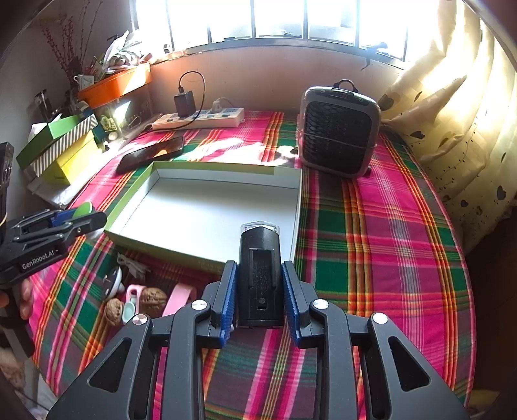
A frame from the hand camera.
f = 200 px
the black block at <260, 275> breadth:
2 cm
the black block at <260, 275> range from camera:
10 cm
the plaid tablecloth at <388, 242> z-depth:
21 cm
